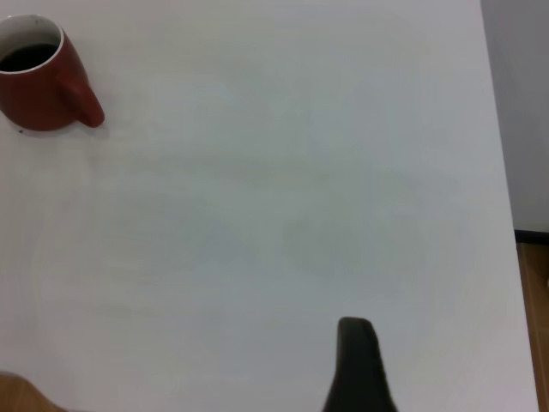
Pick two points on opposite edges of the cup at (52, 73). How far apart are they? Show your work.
Actual span ≈ 10.9 cm
Opposite edges: (52, 21), (52, 130)
Span in the image = 130 − 21 = 109 px
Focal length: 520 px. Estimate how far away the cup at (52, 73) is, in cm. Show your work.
Depth = focal length × actual span / span in the image = 520 × 10.9 / 109 = 52.0 cm
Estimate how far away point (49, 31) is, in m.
0.531
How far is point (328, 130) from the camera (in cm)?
59.1
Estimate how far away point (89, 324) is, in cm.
47.5
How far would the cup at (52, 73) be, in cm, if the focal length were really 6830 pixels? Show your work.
Depth = focal length × actual span / span in the image = 6830 × 10.9 / 109 = 683.0 cm
